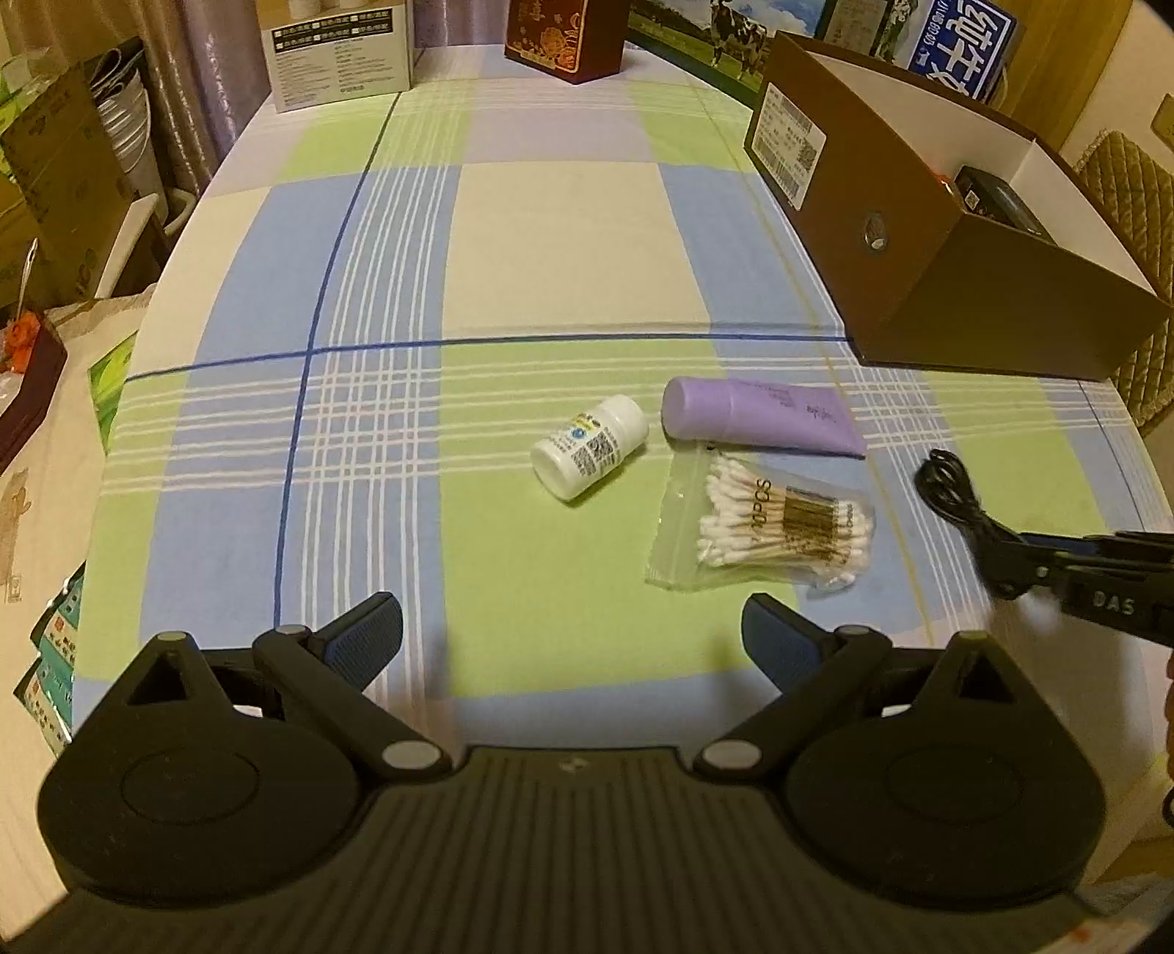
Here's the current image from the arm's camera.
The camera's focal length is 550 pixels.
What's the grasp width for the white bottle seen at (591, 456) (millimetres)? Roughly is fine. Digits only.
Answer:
27
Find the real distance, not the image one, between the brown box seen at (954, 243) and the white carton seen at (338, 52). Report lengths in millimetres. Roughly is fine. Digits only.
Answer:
493
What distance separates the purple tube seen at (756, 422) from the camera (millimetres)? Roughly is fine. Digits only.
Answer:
243
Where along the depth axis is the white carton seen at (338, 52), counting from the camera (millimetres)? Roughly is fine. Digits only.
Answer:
348
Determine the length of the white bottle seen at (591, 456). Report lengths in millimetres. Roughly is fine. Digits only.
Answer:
53
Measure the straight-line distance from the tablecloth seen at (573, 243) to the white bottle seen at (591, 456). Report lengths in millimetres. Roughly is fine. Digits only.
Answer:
163
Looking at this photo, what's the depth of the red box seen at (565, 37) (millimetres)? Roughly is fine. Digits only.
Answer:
394
